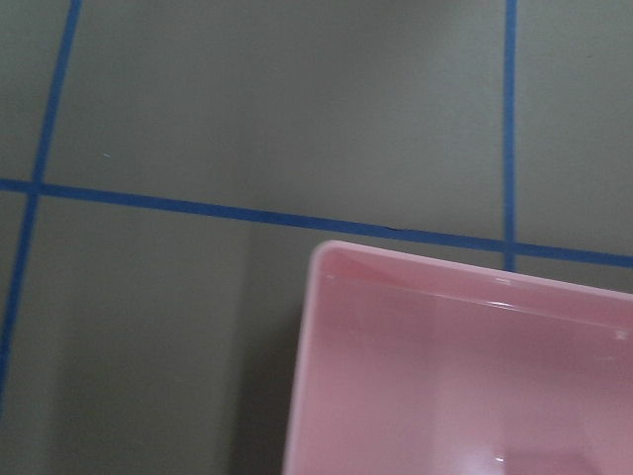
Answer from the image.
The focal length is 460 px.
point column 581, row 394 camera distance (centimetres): 37
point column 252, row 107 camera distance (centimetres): 40
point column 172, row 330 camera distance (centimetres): 37
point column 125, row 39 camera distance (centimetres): 41
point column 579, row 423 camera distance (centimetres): 36
